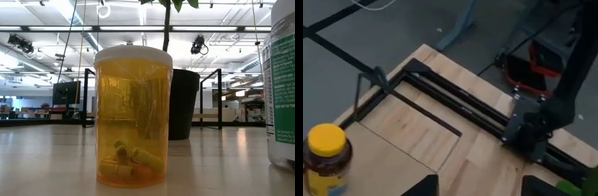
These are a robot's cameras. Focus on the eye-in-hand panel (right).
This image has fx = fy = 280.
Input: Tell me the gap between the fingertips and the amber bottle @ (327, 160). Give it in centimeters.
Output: 33.7
